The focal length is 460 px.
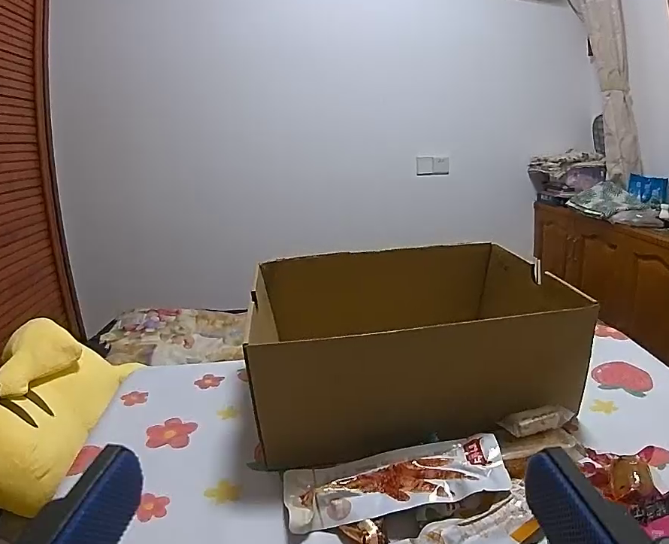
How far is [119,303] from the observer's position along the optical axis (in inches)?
88.73

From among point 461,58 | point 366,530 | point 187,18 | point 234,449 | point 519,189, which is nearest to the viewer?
point 366,530

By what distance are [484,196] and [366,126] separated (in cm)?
71.5

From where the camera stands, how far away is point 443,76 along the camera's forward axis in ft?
7.02

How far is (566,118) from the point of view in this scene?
223.8cm

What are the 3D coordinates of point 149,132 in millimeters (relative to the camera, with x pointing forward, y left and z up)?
(2056, 891, 692)

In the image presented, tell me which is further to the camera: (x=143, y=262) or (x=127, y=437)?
(x=143, y=262)

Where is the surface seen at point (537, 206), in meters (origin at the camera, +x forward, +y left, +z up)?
(2.313, -1.092, 0.371)

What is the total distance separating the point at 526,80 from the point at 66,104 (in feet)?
7.80

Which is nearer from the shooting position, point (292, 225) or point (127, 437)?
point (127, 437)

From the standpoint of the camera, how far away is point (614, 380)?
454mm

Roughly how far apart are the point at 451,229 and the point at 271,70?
1.21m

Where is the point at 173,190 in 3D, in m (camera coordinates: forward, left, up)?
(2.144, 0.784, 0.407)

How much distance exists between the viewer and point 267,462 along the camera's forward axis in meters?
0.37

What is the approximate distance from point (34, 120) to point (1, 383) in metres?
0.86

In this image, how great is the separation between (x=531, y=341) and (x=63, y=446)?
637 millimetres

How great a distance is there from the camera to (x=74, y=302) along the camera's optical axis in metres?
1.26

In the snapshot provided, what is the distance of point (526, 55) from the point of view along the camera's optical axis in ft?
7.01

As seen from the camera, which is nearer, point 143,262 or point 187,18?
point 187,18

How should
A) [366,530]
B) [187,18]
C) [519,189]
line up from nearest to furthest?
[366,530], [187,18], [519,189]

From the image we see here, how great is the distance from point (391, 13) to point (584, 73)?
3.757 ft

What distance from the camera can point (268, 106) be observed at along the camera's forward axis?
2096 mm

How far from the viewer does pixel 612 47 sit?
5.809ft
